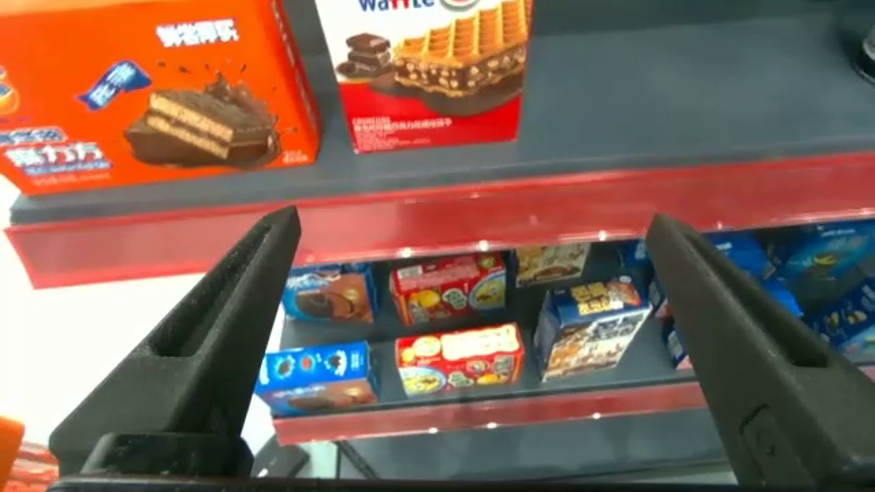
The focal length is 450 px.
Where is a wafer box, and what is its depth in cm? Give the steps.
Pixel: (431, 62)
Edges: (335, 76), (522, 76)
Apparent size = 522 - 335 = 187 px
Real size ~ 9.3 cm
Distance = focal length * real size / apparent size = 450 * 9.3 / 187 = 22.4 cm
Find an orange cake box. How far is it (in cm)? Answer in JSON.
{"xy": [149, 94], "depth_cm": 21.3}
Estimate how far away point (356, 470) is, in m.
0.89
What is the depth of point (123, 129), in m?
0.23
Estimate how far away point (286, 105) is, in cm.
22.5
